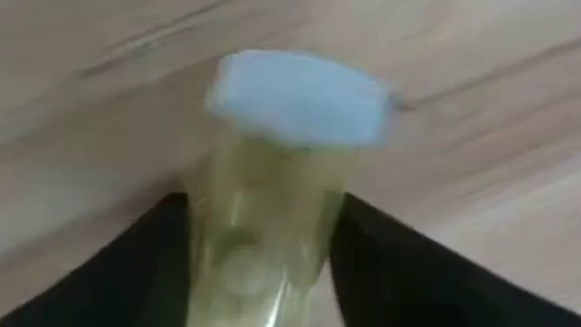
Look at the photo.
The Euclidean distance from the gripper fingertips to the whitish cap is 2.9 centimetres.
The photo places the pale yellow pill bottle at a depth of 9.7 centimetres.
